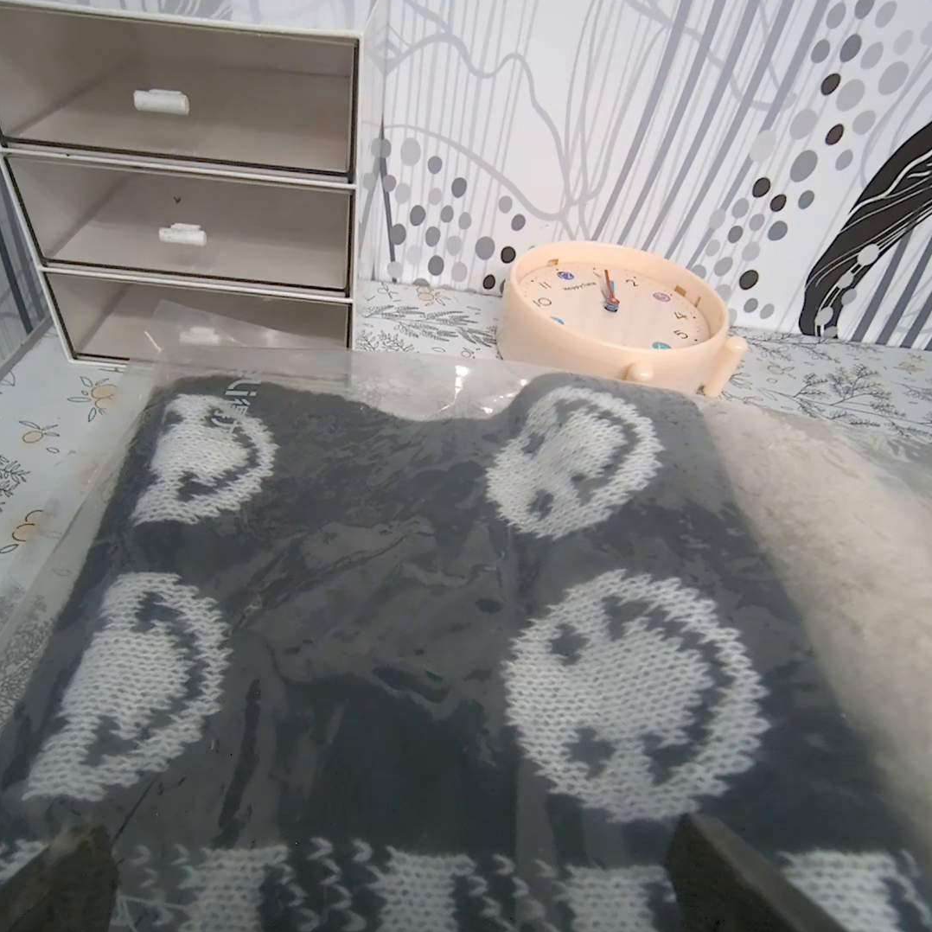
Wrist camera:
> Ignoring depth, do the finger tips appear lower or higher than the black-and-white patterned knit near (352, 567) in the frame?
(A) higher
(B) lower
(B) lower
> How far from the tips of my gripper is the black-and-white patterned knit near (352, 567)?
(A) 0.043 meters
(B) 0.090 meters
(B) 0.090 meters
